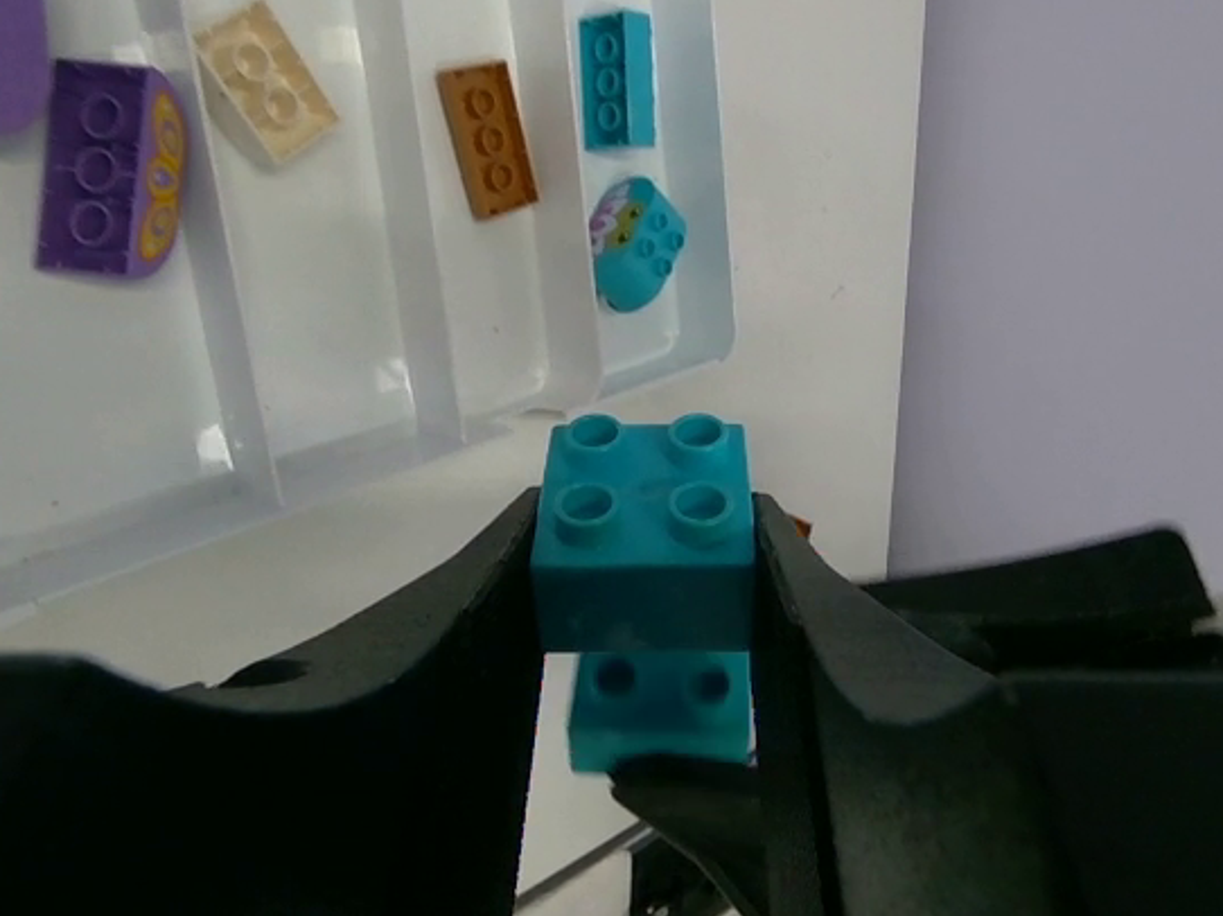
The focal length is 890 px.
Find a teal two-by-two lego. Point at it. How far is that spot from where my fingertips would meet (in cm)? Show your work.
Where the fingertips would meet: pixel (650, 503), depth ≈ 14.9 cm
Teal two-by-two lego: pixel (646, 495), depth ≈ 13.5 cm
Forward = object depth - fingertip depth = 13.5 - 14.9 = -1.4 cm
Right of the fingertips ≈ 0.0 cm
Down from the fingertips ≈ -0.3 cm
Straight-line distance = √(forward² + right² + down²) = √((-1.4)² + 0.0² + (-0.3)²) = 1.4 cm
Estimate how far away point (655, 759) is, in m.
0.157
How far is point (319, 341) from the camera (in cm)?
34.5
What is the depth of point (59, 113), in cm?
26.1
